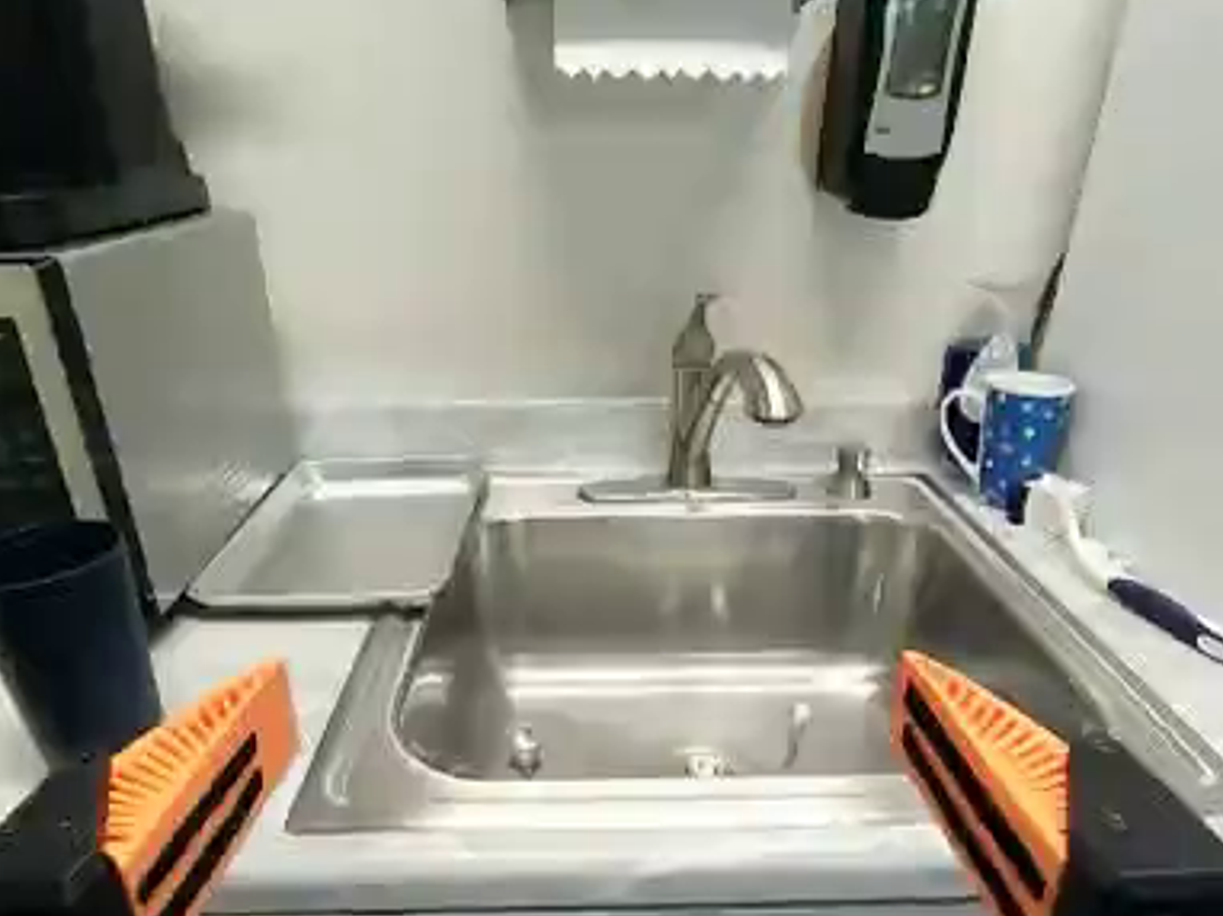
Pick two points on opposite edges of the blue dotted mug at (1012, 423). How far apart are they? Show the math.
True span ≈ 11.2 cm
Endpoints: (983, 394), (1055, 466)
Apparent span = √((1055 − 983)² + (466 − 394)²) = 102 px
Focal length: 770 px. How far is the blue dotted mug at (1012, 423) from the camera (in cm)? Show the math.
Distance = focal length × true span / apparent span = 770 × 11.2 / 102 = 84.5 cm
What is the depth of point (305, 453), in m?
0.972
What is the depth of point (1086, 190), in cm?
81.9
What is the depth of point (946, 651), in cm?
79.3
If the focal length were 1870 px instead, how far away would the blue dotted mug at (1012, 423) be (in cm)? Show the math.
Distance = focal length × true span / apparent span = 1870 × 11.2 / 102 = 205.3 cm
